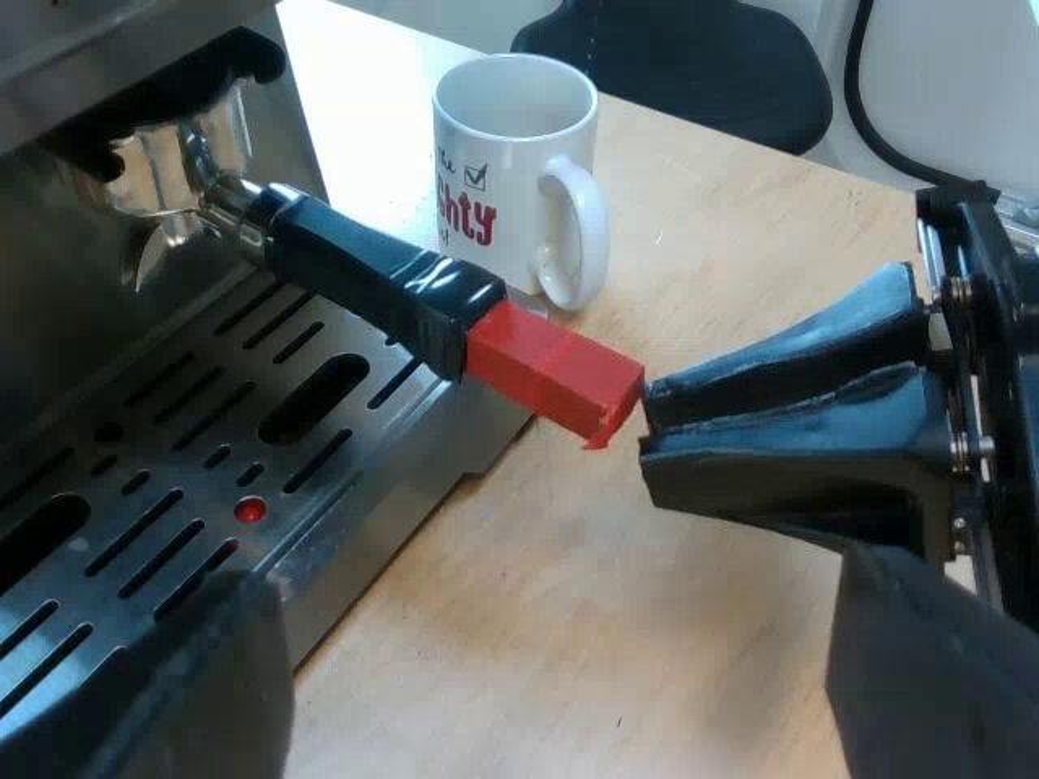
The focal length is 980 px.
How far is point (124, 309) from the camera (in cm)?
38.3
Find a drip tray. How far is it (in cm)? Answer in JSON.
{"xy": [163, 487], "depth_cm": 35.2}
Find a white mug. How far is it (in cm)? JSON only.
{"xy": [517, 163], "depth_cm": 45.6}
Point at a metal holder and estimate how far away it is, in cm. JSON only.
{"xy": [163, 171], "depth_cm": 28.7}
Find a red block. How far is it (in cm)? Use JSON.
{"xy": [552, 370], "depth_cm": 25.6}
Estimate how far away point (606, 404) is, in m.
0.248
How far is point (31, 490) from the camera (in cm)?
34.9
